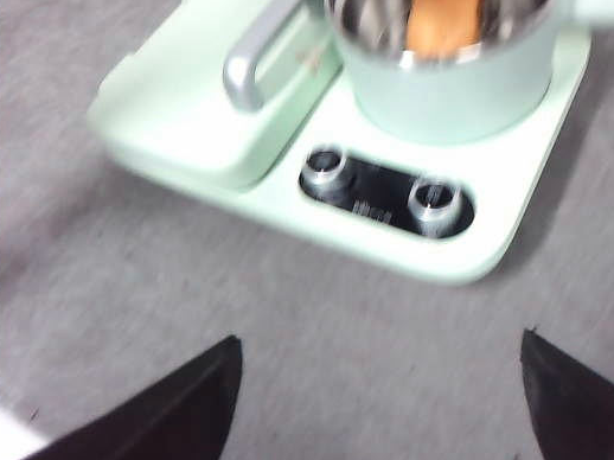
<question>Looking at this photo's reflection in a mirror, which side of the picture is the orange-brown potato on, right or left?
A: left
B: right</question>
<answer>A: left</answer>
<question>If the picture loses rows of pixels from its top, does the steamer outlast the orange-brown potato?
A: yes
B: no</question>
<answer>A: yes</answer>
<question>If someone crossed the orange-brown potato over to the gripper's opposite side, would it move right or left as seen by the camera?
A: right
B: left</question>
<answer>B: left</answer>
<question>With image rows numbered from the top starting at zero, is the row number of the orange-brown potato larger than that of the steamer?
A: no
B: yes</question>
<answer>A: no</answer>
